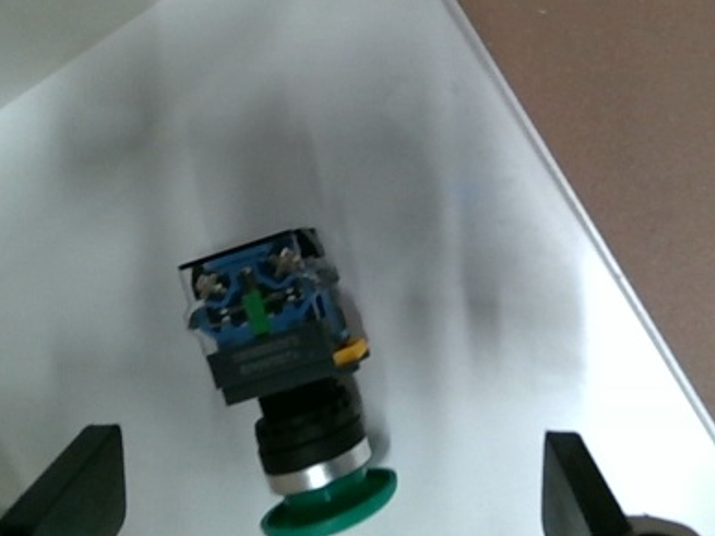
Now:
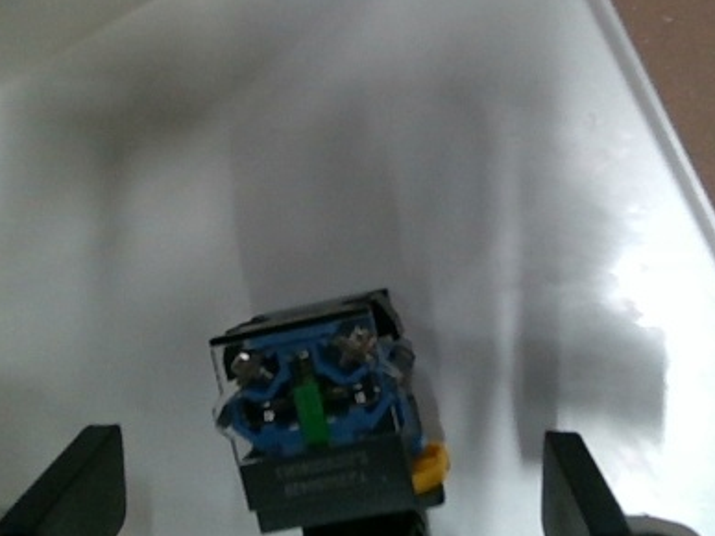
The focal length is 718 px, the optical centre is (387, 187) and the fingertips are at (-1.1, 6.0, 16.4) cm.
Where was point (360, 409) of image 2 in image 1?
[291, 306]
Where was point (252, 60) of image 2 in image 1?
[196, 68]
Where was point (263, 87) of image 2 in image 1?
[207, 87]
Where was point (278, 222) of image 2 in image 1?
[228, 185]
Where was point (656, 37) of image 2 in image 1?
[536, 27]
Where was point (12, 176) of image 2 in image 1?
[22, 171]
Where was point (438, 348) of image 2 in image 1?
[356, 269]
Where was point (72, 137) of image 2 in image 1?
[65, 137]
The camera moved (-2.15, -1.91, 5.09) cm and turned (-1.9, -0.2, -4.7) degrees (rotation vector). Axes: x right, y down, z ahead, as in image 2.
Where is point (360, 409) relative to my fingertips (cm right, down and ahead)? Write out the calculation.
In image 1: (291, 306)
Lens distortion: small
Without the rotation = (291, 306) rotated by (1.9, 0.2, 4.7) degrees = (286, 274)
Parallax in y = 274 - 409 = -135 px
Pixels from centre = 274 - 187 = 87 px
Depth = (focal length * move down - pixels from centre * move ahead) / parallax = (718 * (-1.91) - 87 * 5.09) / (-135) = (-1371.38 - 442.83) / (-135) = -1814.21 / (-135) = 13.4 cm
Right of the camera = (x - centre x) * depth / focal length = (360 - 387) * 13.4 / 718 = -0.5 cm
Down from the camera = (y - centre y) * depth / focal length = (409 - 187) * 13.4 / 718 = 4.1 cm
Offset = (right, down, depth) - fingertips = (-0.5, 4.1, 13.4) - (-1.1, 6.0, 16.4) = (0.6, -1.9, -3.0) cm
Between the fingers? no
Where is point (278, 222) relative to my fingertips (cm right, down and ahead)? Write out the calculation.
In image 1: (228, 185)
Lens distortion: small
Without the rotation = (228, 185) rotated by (1.9, 0.2, 4.7) degrees = (232, 148)
Parallax in y = 148 - 222 = -74 px
Pixels from centre = 148 - 187 = -39 px
Depth = (focal length * move down - pixels from centre * move ahead) / parallax = (718 * (-1.91) - (-39) * 5.09) / (-74) = (-1371.38 - (-198.51)) / (-74) = -1172.87 / (-74) = 15.8 cm
Right of the camera = (x - centre x) * depth / focal length = (278 - 387) * 15.8 / 718 = -2.4 cm
Down from the camera = (y - centre y) * depth / focal length = (222 - 187) * 15.8 / 718 = 0.8 cm
Offset = (right, down, depth) - fingertips = (-2.4, 0.8, 15.8) - (-1.1, 6.0, 16.4) = (-1.3, -5.2, -0.6) cm
Between the fingers? no
